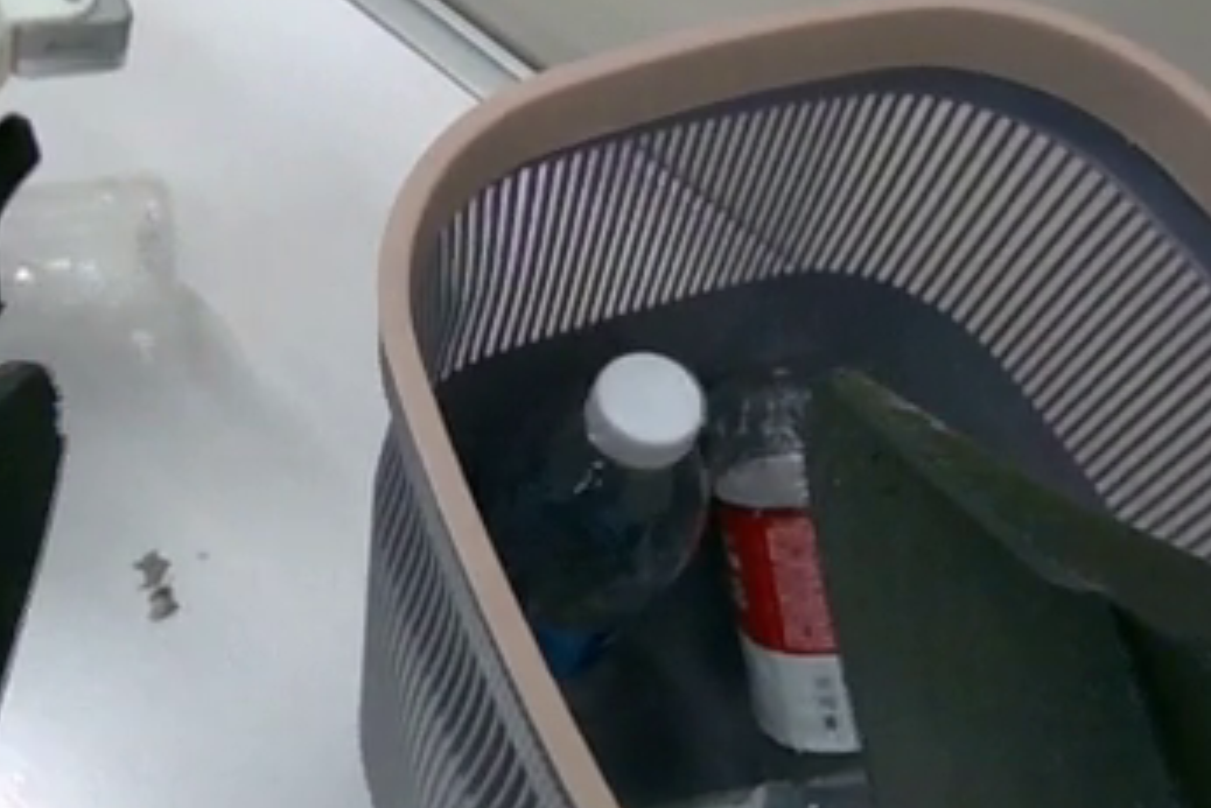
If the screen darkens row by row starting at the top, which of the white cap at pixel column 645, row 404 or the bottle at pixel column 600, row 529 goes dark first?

the white cap

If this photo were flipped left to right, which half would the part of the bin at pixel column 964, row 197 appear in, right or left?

left

